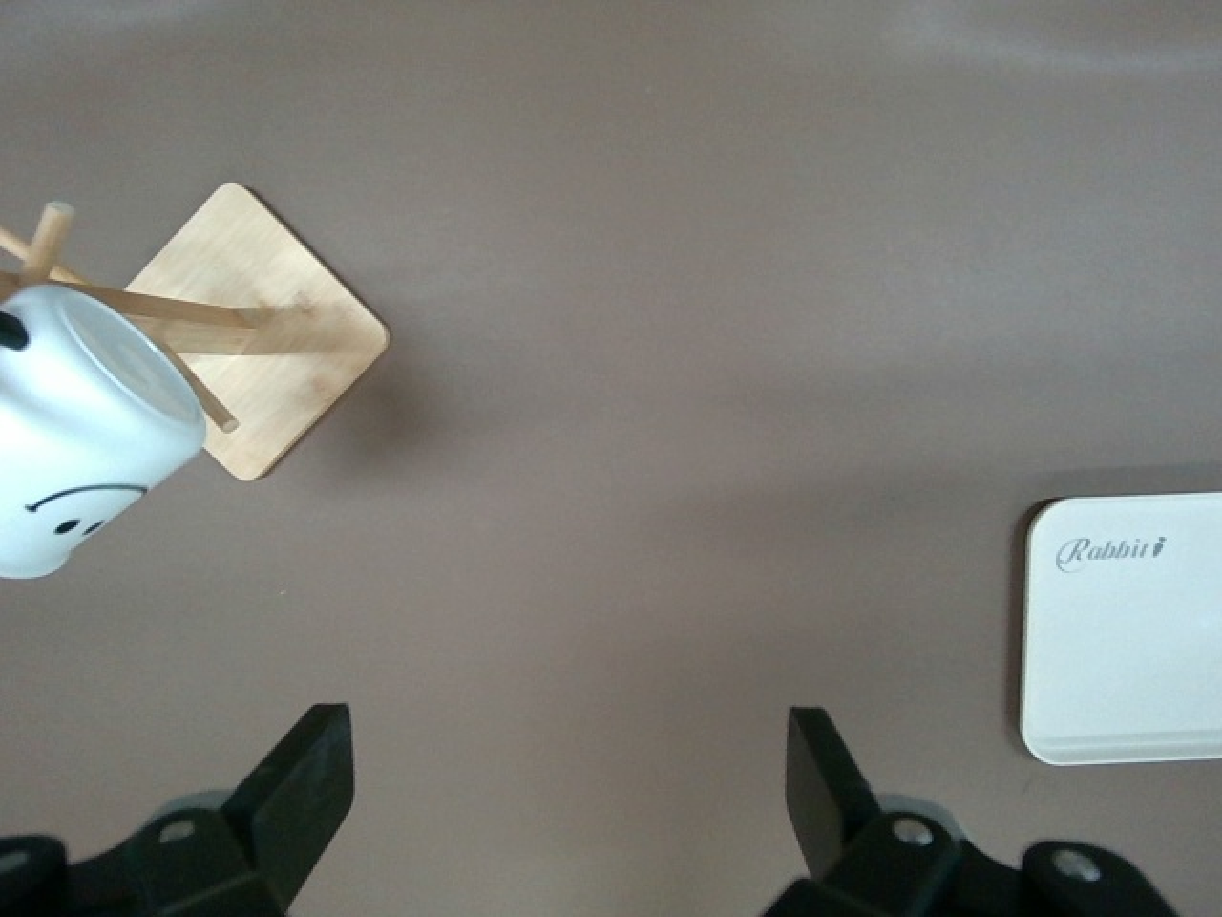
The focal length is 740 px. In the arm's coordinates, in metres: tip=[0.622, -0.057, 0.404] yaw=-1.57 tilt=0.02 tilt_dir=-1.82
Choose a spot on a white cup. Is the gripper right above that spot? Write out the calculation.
White cup: pixel (100, 415)
Spot straight below the gripper: (593, 498)
Error right in the picture ≈ -0.181 m
Error up in the picture ≈ 0.074 m
Picture right, in the arm's axes = (cos(yaw), sin(yaw)) = (cos(-1.57), sin(-1.57)) = (0.001, -1.000)
Picture up, in the arm's axes = (-sin(yaw), cos(yaw)) = (1.000, 0.001)
Move = error right × picture right + error up × picture up = -0.181 × (0.001, -1.000) + 0.074 × (1.000, 0.001) = (0.074, 0.181) m
Target = tip + move = (0.622, -0.057) + (0.074, 0.181) = (0.696, 0.124) m
Distance to move = √(0.074² + 0.181²) = 0.196 m
Lined up (within 0.02 m)? 0.196 ≥ 0.02, so no
